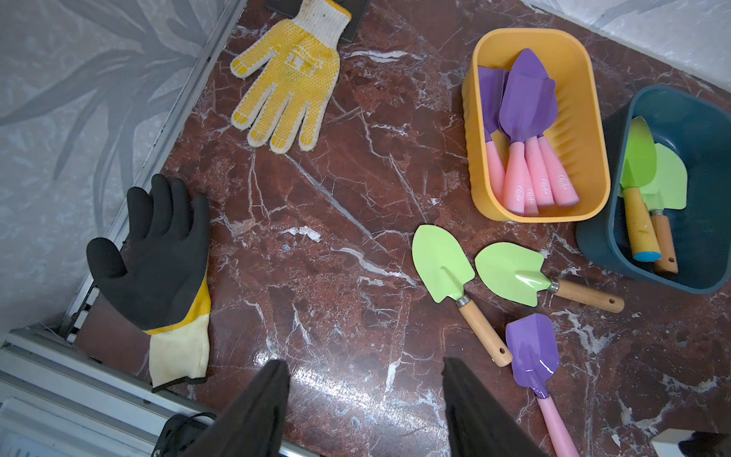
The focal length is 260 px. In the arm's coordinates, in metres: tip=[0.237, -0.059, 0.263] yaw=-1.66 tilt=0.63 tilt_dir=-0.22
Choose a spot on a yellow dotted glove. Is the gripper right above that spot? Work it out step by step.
Yellow dotted glove: at (288, 96)
Going straight down, the gripper lands at: (346, 297)
Gap right in the picture ~ -0.086 m
Gap up in the picture ~ 0.268 m
Picture right, in the arm's axes = (cos(yaw), sin(yaw)) = (cos(-1.66), sin(-1.66)) = (-0.089, -0.996)
Picture up, in the arm's axes = (-sin(yaw), cos(yaw)) = (0.996, -0.089)
Move = gap right * picture right + gap up * picture up = -0.086 * (-0.089, -0.996) + 0.268 * (0.996, -0.089) = (0.275, 0.062) m
Goal = tip + move = (0.237, -0.059) + (0.275, 0.062) = (0.512, 0.003) m
Distance to move = sqrt(0.275**2 + 0.062**2) = 0.282 m
Lined up (within 0.02 m)? 0.282 >= 0.02, so no
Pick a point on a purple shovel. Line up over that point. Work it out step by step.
Purple shovel: at (529, 334)
Going straight down, the gripper lands at: (346, 297)
Gap right in the picture ~ 0.242 m
Gap up in the picture ~ -0.048 m
Picture right, in the arm's axes = (cos(yaw), sin(yaw)) = (cos(-1.66), sin(-1.66)) = (-0.089, -0.996)
Picture up, in the arm's axes = (-sin(yaw), cos(yaw)) = (0.996, -0.089)
Move = gap right * picture right + gap up * picture up = 0.242 * (-0.089, -0.996) + (-0.048) * (0.996, -0.089) = (-0.069, -0.237) m
Goal = tip + move = (0.237, -0.059) + (-0.069, -0.237) = (0.168, -0.296) m
Distance to move = sqrt((-0.069)**2 + (-0.237)**2) = 0.247 m
Lined up before the move (within 0.02 m)? 0.247 >= 0.02, so no
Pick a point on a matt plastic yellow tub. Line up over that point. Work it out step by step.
Matt plastic yellow tub: at (575, 135)
Going straight down, the gripper lands at: (346, 297)
Gap right in the picture ~ 0.320 m
Gap up in the picture ~ 0.206 m
Picture right, in the arm's axes = (cos(yaw), sin(yaw)) = (cos(-1.66), sin(-1.66)) = (-0.089, -0.996)
Picture up, in the arm's axes = (-sin(yaw), cos(yaw)) = (0.996, -0.089)
Move = gap right * picture right + gap up * picture up = 0.320 * (-0.089, -0.996) + 0.206 * (0.996, -0.089) = (0.177, -0.337) m
Goal = tip + move = (0.237, -0.059) + (0.177, -0.337) = (0.414, -0.396) m
Distance to move = sqrt(0.177**2 + (-0.337)**2) = 0.381 m
Lined up before the move (within 0.02 m)? 0.381 >= 0.02, so no
